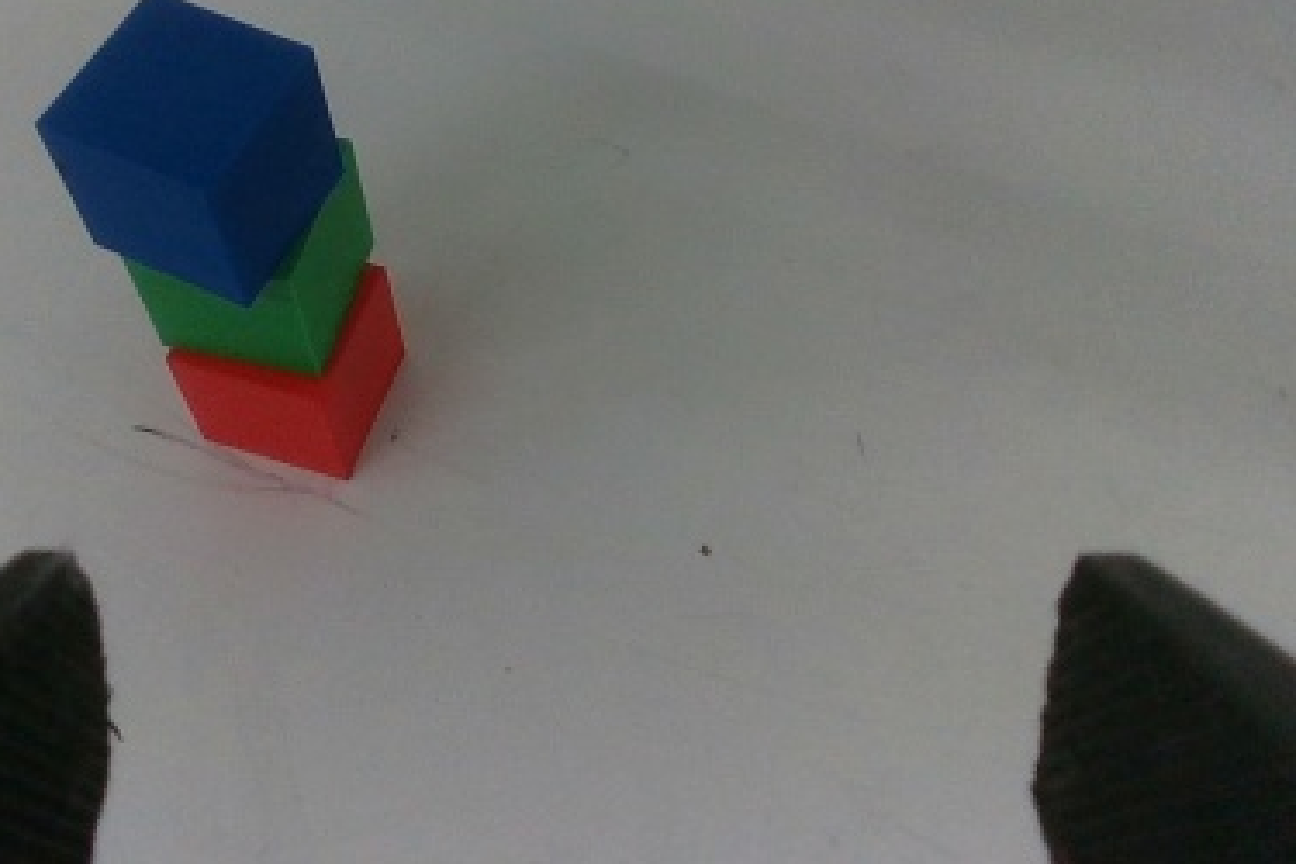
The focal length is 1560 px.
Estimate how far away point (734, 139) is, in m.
0.55
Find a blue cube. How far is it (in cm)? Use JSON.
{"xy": [191, 139], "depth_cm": 37.2}
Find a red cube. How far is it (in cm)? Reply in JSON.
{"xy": [292, 416], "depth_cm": 45.7}
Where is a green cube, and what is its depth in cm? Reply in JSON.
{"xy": [274, 333], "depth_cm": 42.7}
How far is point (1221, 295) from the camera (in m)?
0.49
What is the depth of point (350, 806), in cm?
42.2
